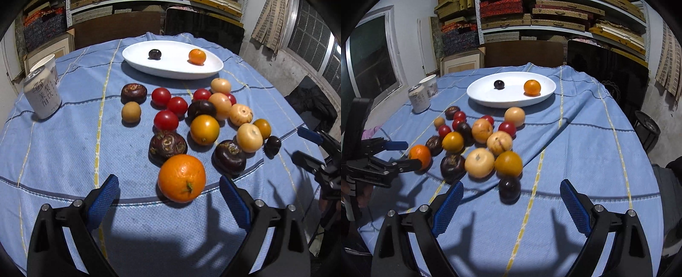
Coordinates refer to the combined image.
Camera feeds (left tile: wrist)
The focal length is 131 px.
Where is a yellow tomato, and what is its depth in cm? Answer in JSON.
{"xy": [205, 129], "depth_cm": 14.7}
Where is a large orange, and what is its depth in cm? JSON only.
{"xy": [181, 178], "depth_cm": 10.3}
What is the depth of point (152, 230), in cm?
10.8
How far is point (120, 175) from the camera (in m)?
0.14
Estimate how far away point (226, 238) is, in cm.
10.5
